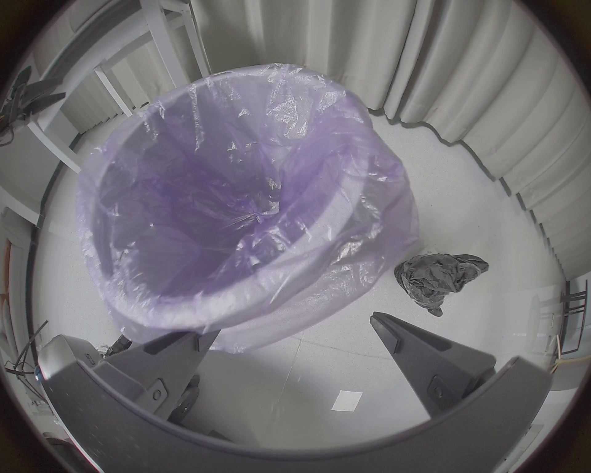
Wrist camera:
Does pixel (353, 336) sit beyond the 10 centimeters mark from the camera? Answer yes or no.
yes
